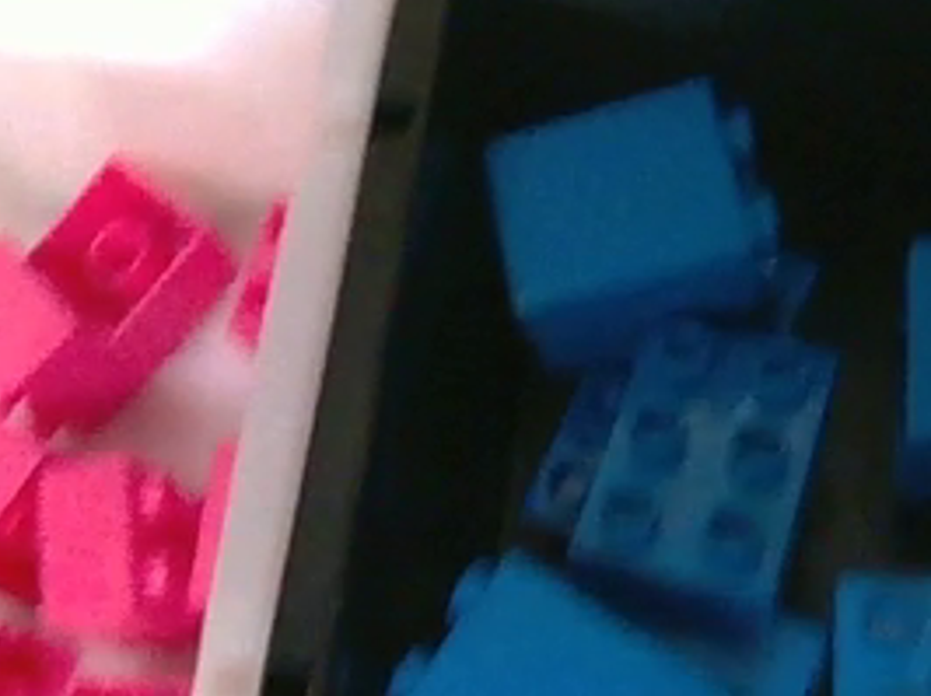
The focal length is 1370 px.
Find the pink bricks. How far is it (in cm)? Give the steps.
Location: (78, 543)
Endpoints: (112, 642), (123, 457)
Size in the image = √((123 − 112)² + (642 − 457)²) = 185 px
Physical size ≈ 3.5 cm
Distance from the camera = focal length × physical size / size in the image = 1370 × 3.5 / 185 = 25.9 cm
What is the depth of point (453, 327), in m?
0.225
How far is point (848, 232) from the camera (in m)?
0.249
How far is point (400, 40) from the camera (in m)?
0.216
